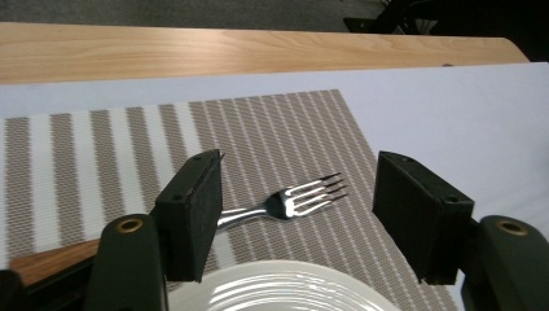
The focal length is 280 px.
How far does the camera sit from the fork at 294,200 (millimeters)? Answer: 212 millimeters
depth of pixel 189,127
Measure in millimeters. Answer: 214 millimeters
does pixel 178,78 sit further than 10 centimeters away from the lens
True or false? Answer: true
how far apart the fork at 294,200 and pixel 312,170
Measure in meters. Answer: 0.033 meters
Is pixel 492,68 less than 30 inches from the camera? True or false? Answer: true
